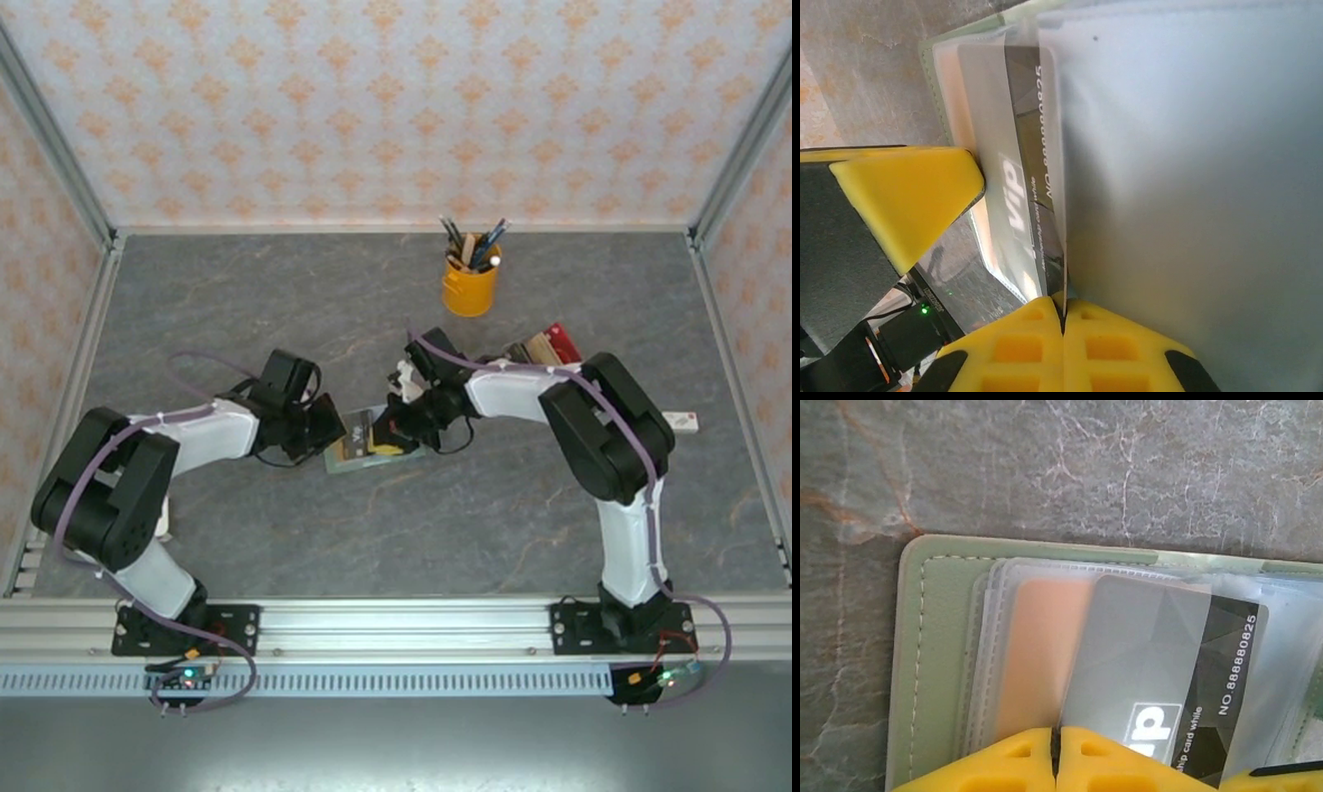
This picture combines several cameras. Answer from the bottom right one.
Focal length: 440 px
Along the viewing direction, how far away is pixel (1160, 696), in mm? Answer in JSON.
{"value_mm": 111}

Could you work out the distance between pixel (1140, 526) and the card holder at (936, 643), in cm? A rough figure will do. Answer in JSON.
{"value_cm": 5}

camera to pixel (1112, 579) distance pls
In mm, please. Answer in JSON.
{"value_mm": 97}

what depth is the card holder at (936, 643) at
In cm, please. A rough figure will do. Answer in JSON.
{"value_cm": 8}

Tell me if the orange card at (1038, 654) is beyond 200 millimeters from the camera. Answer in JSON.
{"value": false}

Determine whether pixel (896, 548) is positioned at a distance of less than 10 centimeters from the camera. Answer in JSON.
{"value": true}

